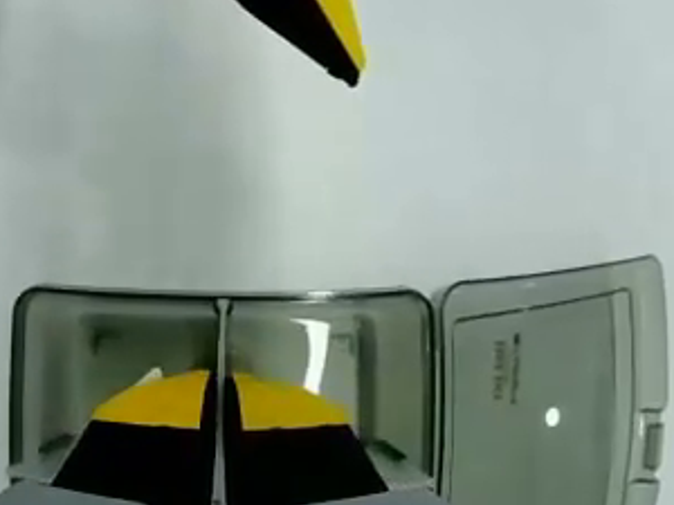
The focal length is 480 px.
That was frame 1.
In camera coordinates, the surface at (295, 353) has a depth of 16 cm.
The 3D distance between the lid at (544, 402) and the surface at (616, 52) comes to 20 cm.
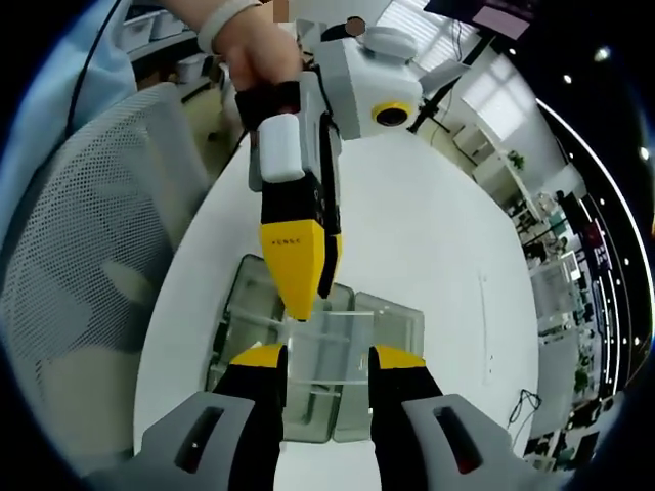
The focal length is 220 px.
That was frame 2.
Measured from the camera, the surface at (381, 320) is 24 cm away.
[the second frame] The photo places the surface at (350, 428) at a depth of 16 cm.
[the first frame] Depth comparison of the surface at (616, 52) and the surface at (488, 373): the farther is the surface at (616, 52).
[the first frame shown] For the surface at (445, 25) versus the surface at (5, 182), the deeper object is the surface at (445, 25).
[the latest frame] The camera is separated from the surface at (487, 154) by 326 cm.
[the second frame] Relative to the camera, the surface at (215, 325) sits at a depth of 19 cm.
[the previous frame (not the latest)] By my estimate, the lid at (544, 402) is 15 cm from the camera.
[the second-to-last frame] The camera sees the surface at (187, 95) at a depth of 17 cm.
